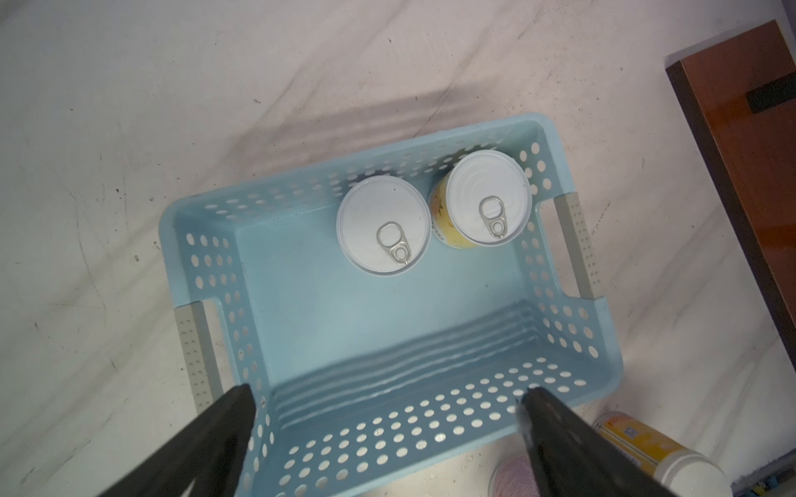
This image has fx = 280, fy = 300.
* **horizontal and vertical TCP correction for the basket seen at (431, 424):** 32 millimetres right / 130 millimetres down
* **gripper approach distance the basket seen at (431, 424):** 74 millimetres
